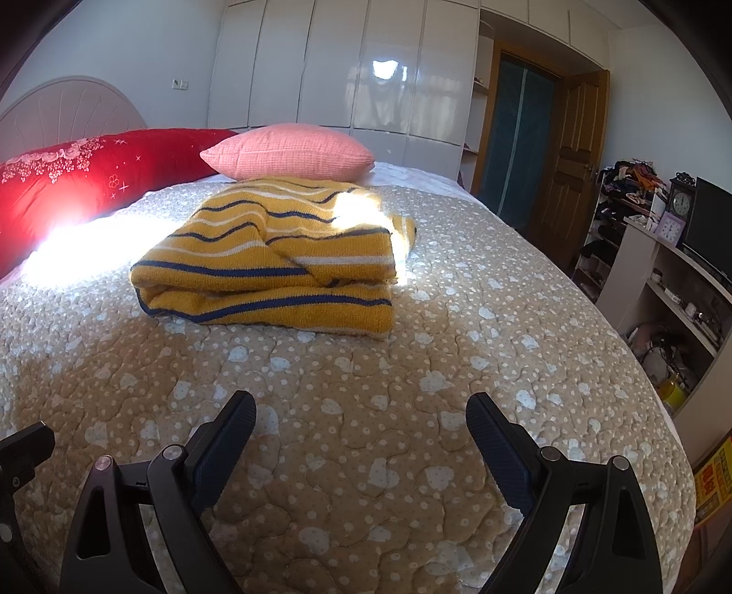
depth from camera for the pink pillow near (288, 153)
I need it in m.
0.534m.
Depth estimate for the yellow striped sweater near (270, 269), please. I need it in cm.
16.8cm.
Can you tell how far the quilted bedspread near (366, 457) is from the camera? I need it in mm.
113mm.
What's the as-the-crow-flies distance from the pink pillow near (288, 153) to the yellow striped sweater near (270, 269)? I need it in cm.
50.2cm.
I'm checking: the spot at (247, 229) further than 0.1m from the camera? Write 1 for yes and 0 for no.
1
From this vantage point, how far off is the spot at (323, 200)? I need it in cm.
24.7cm.
